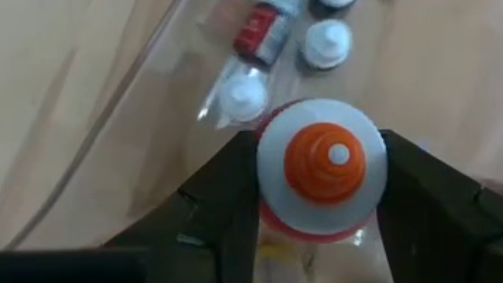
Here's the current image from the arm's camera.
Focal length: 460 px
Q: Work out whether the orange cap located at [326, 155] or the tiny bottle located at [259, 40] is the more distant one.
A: tiny bottle
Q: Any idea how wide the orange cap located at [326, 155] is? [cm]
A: 1.5
